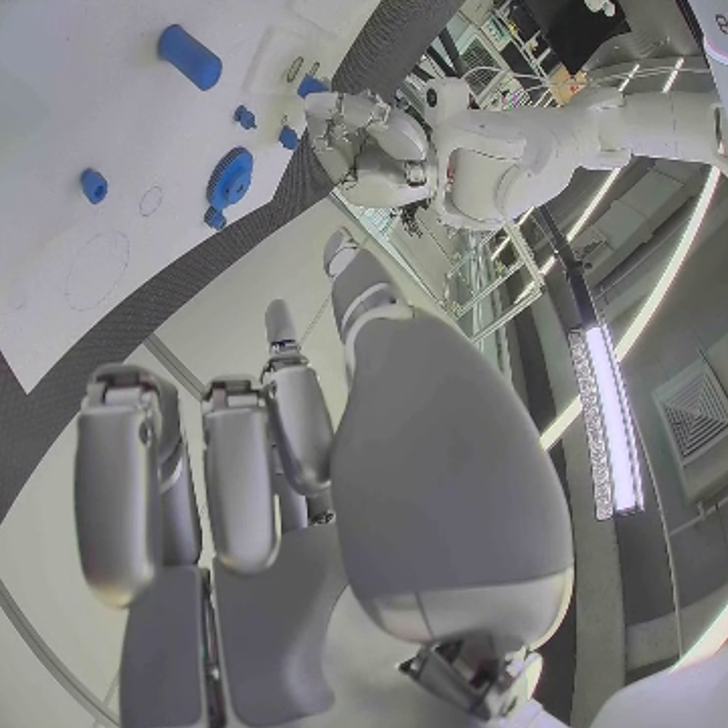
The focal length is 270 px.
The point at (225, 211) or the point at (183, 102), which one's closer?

point at (183, 102)

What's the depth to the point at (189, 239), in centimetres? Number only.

26.8

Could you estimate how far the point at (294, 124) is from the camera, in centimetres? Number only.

30.0

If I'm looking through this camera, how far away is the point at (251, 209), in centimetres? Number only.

37.5

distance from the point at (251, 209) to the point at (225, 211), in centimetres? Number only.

8.0

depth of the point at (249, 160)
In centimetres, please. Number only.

25.5

